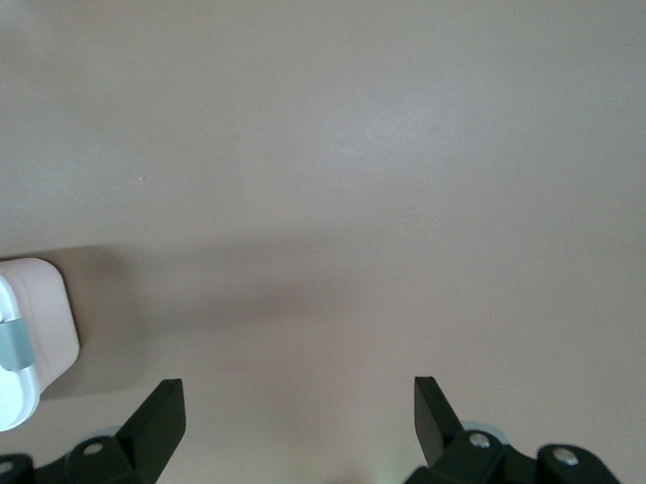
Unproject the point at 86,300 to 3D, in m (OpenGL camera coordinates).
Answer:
(-0.400, -0.096, -0.649)

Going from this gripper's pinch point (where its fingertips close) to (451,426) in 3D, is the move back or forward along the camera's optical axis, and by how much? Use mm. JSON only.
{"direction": "back", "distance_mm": 51}

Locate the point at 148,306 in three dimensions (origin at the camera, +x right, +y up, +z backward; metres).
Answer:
(-0.294, -0.104, -0.647)

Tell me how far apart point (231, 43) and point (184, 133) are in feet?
0.50

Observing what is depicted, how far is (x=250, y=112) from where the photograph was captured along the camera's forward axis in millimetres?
591

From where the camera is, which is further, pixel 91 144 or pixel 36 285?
pixel 91 144

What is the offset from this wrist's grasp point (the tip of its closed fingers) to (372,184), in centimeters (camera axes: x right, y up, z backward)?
(8.4, 15.2, -44.1)

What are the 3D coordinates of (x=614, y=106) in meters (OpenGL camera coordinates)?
(0.430, 0.205, -0.576)

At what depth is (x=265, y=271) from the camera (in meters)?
0.63

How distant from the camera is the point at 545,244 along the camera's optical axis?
0.61 meters

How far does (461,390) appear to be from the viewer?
0.66 meters

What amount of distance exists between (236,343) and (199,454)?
0.743ft

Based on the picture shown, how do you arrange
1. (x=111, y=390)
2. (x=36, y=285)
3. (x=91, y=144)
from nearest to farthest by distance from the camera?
(x=36, y=285), (x=91, y=144), (x=111, y=390)

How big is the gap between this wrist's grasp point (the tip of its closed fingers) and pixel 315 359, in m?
0.51

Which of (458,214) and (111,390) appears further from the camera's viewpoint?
(111,390)

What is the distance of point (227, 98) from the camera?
58.9 cm

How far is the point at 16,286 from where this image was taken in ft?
1.71

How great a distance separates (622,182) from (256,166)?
562 mm

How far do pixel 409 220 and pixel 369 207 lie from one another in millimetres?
65

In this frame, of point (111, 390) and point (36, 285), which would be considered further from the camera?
point (111, 390)

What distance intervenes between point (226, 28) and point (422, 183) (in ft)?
1.22

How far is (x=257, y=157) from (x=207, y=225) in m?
0.14

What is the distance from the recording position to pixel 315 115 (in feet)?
1.94

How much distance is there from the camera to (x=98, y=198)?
619 mm

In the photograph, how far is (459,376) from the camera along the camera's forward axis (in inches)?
25.75

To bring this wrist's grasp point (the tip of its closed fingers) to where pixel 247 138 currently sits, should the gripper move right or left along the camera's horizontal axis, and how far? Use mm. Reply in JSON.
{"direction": "left", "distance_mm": 108}

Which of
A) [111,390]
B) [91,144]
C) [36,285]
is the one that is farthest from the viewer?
[111,390]
